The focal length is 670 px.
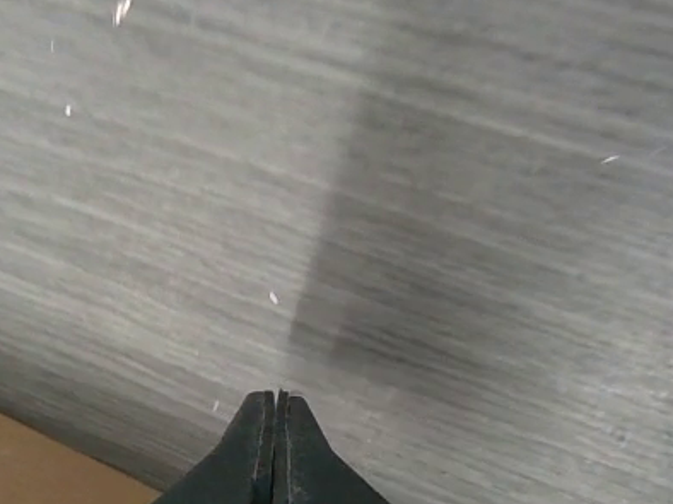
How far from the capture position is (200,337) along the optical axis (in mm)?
173

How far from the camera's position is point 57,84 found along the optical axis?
0.542ft

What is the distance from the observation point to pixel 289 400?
0.135 meters

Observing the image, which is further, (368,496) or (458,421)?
(458,421)

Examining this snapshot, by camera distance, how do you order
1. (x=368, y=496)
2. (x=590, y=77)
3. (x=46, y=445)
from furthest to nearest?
(x=46, y=445), (x=590, y=77), (x=368, y=496)

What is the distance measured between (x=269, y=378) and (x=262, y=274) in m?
0.028

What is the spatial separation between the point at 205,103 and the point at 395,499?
110mm

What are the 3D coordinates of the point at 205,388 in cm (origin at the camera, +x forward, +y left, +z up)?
(17.6, 3.5, -3.7)

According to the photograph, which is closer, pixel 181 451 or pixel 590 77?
pixel 590 77

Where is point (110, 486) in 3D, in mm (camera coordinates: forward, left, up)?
(182, 65, -67)

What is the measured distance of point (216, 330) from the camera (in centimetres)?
17.2

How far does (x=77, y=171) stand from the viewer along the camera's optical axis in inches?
6.67

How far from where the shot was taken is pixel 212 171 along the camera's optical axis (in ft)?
0.531

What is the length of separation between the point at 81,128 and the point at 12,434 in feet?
0.301

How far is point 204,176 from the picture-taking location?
0.163m

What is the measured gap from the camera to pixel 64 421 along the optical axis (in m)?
0.189

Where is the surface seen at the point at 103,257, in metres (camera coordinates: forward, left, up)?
(0.174, 0.062, -0.001)

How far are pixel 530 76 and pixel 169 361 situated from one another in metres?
0.111

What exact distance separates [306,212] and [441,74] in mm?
42

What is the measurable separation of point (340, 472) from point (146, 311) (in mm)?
97

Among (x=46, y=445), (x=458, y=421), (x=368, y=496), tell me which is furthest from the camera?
(x=46, y=445)

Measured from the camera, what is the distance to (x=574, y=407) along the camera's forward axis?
0.156 metres

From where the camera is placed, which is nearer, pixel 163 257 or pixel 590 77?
pixel 590 77
